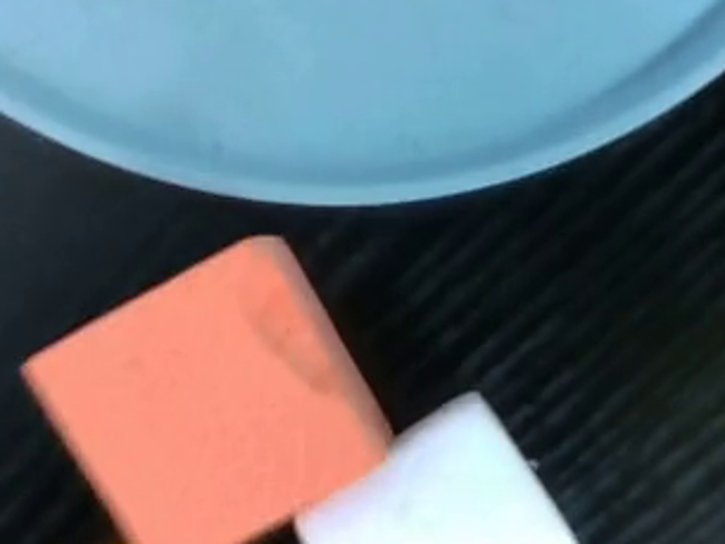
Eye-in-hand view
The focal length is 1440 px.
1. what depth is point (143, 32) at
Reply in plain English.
Seen from the camera, point (143, 32) lies at a depth of 234 mm.
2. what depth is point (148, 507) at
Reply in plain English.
Seen from the camera, point (148, 507) lies at a depth of 204 mm.
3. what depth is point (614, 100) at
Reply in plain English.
Seen from the camera, point (614, 100) lies at a depth of 229 mm.
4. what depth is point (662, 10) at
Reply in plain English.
Seen from the camera, point (662, 10) lies at a depth of 230 mm.
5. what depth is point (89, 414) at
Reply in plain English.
Seen from the camera, point (89, 414) lies at a depth of 205 mm.
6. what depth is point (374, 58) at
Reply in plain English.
Seen from the camera, point (374, 58) lies at a depth of 231 mm.
